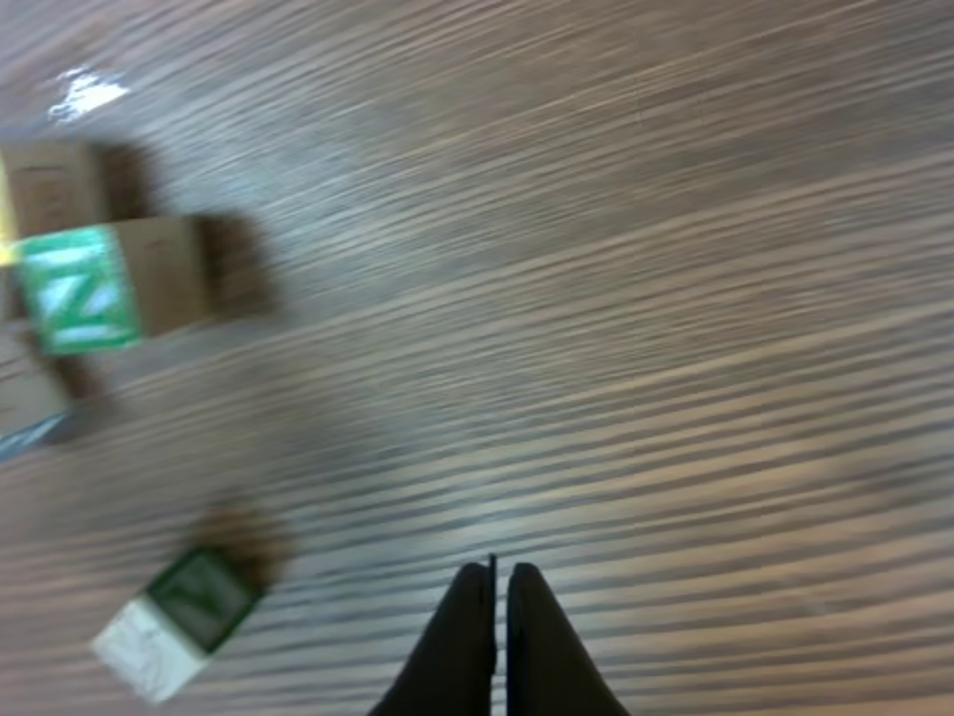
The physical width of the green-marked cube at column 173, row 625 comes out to 0.03 metres.
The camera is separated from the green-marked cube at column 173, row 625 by 0.19 metres.
